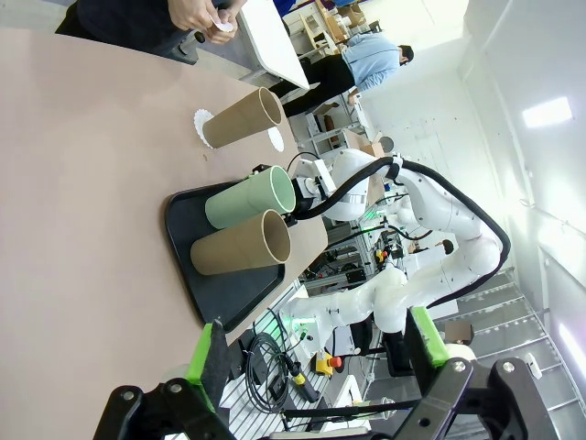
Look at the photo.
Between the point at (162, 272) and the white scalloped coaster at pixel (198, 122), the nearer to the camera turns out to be the point at (162, 272).
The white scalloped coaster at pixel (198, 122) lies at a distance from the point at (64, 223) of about 39.9 cm.
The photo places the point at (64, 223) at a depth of 35.4 cm.
